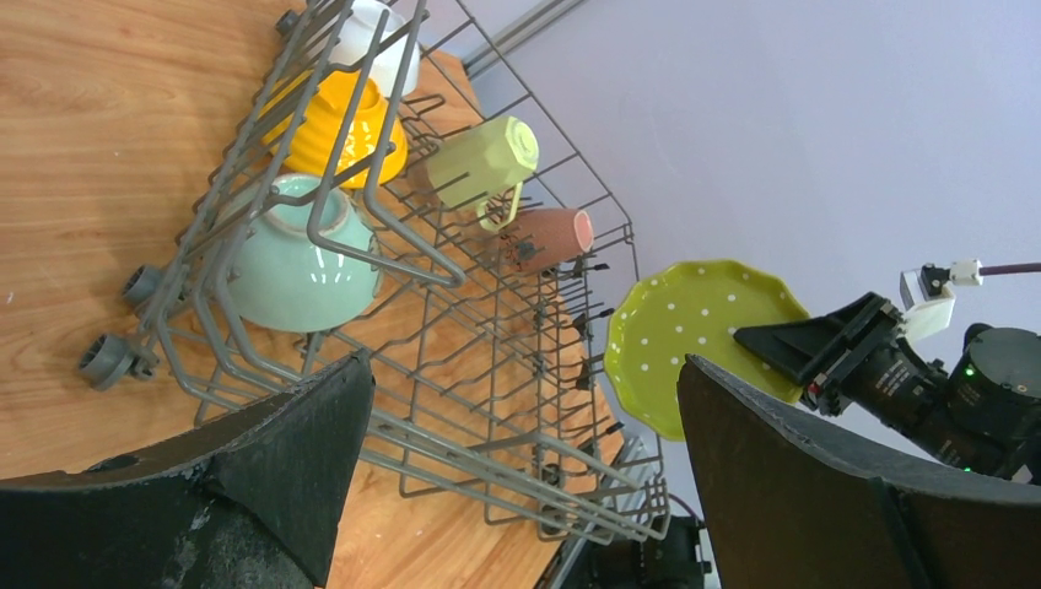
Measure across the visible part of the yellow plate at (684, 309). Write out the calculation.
True span: about 19.4 cm
Opposite edges: (608, 375), (804, 310)
Apparent span = sqrt((804 - 608)^2 + (375 - 310)^2) = 206 px
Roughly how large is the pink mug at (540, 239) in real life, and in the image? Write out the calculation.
True span: about 12.2 cm
Opposite edges: (500, 246), (592, 230)
Apparent span = sqrt((592 - 500)^2 + (246 - 230)^2) = 93 px
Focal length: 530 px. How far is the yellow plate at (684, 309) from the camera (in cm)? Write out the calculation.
Depth = focal length * true span / apparent span = 530 * 19.4 / 206 = 49.9 cm
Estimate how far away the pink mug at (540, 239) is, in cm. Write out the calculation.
Depth = focal length * true span / apparent span = 530 * 12.2 / 93 = 69.5 cm
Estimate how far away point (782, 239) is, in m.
0.80
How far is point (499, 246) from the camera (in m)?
0.75
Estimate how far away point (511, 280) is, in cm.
76.7
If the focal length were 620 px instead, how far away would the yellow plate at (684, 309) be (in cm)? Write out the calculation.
Depth = focal length * true span / apparent span = 620 * 19.4 / 206 = 58.4 cm
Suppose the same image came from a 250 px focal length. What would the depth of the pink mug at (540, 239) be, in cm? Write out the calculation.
Depth = focal length * true span / apparent span = 250 * 12.2 / 93 = 32.8 cm
